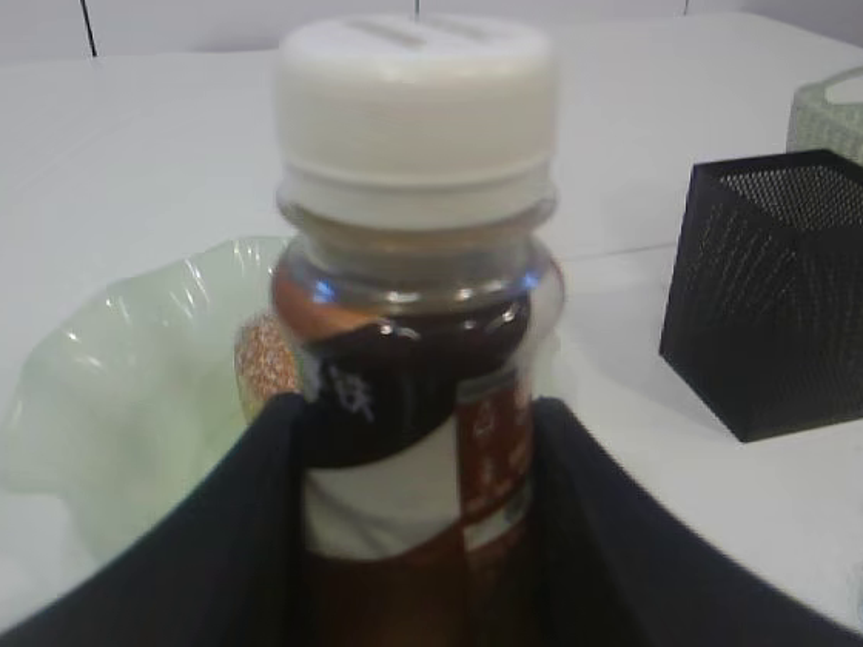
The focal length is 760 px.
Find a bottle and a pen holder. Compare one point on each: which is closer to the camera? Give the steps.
Bottle: pixel (418, 288), depth ≈ 9.0 cm
Pen holder: pixel (780, 311), depth ≈ 30.8 cm
Comparison: 9.0 < 30.8
Closer: bottle
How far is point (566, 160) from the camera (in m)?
0.630
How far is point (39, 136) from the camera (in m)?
0.690
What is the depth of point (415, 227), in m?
0.087
